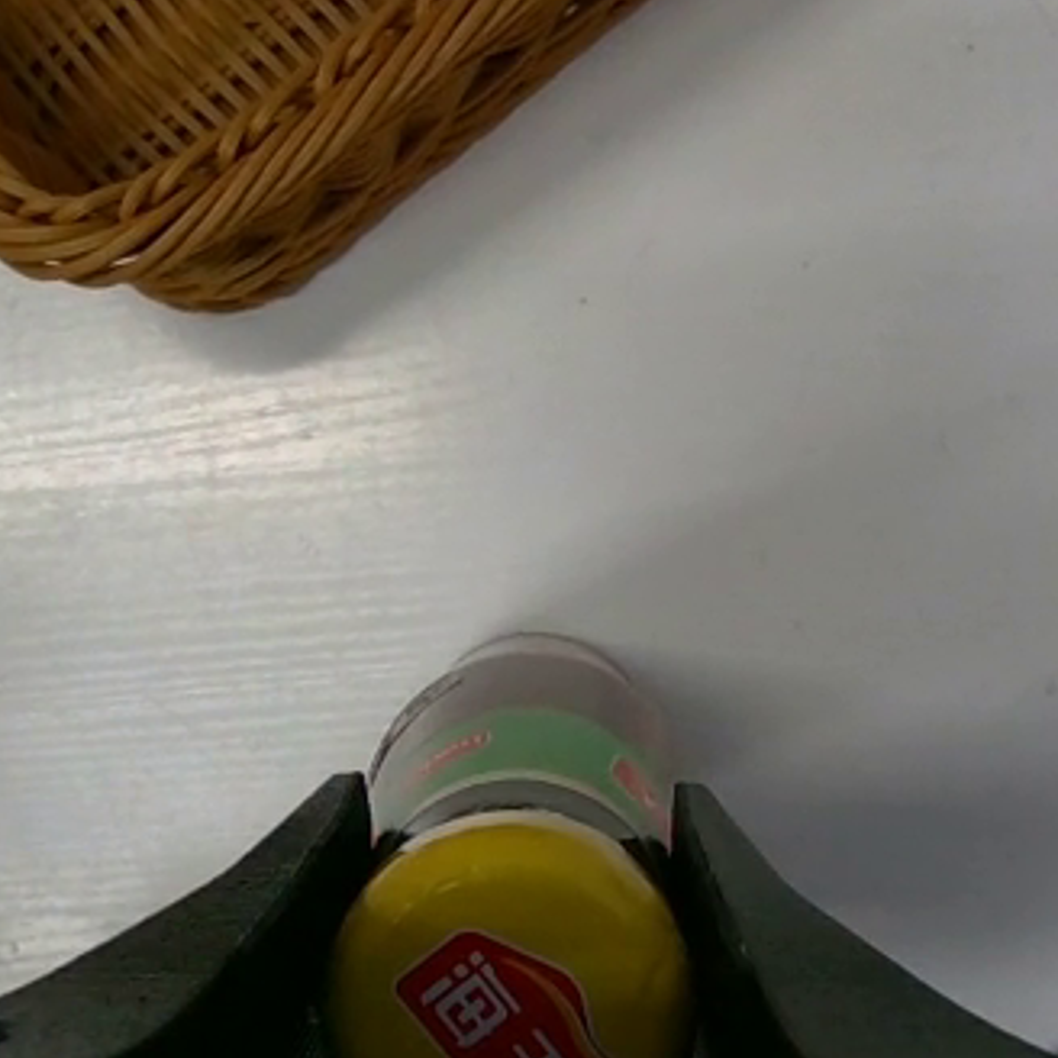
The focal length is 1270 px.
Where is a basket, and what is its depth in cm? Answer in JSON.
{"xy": [162, 82], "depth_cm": 28.4}
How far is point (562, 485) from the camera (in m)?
0.295
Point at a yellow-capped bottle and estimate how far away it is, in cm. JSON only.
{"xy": [504, 1001], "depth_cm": 10.8}
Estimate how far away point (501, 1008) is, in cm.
10.8
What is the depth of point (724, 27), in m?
0.289
